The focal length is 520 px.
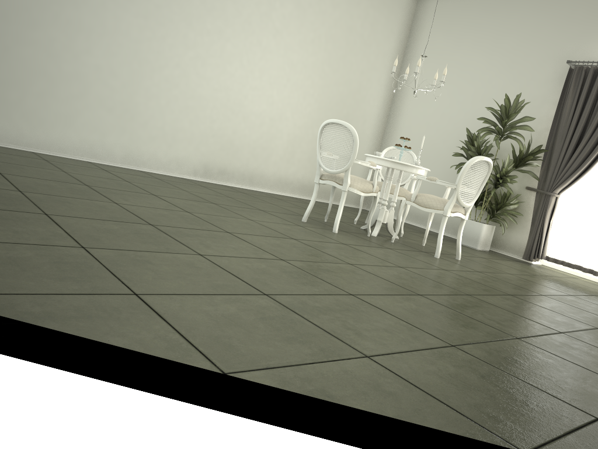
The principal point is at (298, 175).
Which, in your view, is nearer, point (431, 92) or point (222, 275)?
point (222, 275)

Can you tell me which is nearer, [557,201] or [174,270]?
[174,270]

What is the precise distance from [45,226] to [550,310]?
11.0ft

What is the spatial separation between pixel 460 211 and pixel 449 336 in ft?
9.64

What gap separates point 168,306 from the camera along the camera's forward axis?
6.07 feet

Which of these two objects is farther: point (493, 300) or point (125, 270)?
point (493, 300)

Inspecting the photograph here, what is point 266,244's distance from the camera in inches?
138

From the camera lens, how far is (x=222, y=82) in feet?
22.1

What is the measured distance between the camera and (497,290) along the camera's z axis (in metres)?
3.98

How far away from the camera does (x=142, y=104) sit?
6.09 metres

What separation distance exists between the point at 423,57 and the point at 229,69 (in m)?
2.54

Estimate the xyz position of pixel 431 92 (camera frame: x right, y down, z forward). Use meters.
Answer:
(2.15, -1.36, 8.38)

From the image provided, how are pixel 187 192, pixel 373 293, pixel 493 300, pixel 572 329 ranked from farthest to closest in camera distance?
pixel 187 192, pixel 493 300, pixel 572 329, pixel 373 293

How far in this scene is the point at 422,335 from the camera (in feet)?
7.48

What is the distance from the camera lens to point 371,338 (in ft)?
6.77

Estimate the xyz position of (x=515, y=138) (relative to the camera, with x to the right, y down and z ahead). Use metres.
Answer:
(2.76, -0.47, 6.58)

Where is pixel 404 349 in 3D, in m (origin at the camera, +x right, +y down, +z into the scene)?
(0.41, 0.68, 2.03)

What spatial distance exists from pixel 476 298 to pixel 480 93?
5.00m

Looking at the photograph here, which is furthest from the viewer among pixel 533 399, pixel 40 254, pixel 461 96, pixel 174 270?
pixel 461 96

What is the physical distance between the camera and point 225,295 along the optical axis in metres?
2.14

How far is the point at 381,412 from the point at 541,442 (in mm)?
492

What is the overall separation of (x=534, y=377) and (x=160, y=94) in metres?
5.21

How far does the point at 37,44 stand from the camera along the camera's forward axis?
5263 mm
